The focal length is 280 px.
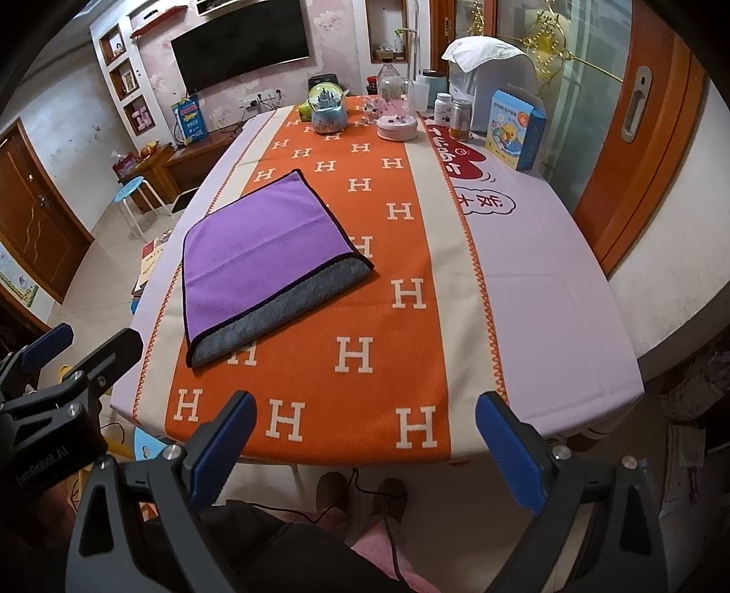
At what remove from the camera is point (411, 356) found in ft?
1.073

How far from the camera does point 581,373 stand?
0.955 ft

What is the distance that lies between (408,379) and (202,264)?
1.296 feet

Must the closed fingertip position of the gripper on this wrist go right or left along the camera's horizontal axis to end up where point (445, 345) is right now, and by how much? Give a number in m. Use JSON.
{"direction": "right", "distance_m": 0.095}

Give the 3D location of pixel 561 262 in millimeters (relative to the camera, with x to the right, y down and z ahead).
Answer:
(334, -88, 386)

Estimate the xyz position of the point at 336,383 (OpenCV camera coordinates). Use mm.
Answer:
(-34, 81, 317)

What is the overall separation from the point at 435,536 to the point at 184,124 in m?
3.271

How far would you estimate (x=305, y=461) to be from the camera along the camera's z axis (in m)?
0.280

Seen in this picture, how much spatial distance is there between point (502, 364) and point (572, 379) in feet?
0.368

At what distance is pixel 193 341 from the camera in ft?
1.065

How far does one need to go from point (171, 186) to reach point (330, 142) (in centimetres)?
221.4

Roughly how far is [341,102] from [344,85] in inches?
63.59

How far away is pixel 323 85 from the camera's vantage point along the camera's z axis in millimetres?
559

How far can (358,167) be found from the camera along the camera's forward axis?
0.547 metres

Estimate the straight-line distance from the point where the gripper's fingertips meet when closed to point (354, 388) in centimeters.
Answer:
19.0

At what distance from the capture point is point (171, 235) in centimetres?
50.6

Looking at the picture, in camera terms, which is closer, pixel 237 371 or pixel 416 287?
pixel 237 371

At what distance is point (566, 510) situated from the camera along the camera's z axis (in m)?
0.044

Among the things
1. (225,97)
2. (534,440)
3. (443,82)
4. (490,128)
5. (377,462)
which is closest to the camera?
(534,440)

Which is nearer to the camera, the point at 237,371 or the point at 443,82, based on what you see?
the point at 237,371

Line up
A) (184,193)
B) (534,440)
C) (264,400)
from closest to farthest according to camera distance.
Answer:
(534,440) < (264,400) < (184,193)

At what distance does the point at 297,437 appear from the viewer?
0.941 feet

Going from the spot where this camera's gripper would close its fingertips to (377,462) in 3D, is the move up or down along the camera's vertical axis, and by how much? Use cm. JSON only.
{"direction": "down", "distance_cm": 12.6}

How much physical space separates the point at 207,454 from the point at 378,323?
29.2 cm

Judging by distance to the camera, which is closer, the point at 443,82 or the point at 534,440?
the point at 534,440

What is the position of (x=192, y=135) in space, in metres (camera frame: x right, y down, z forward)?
(-1.583, -1.622, 1.781)

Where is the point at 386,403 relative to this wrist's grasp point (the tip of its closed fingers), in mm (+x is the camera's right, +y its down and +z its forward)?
(22, 64, 171)
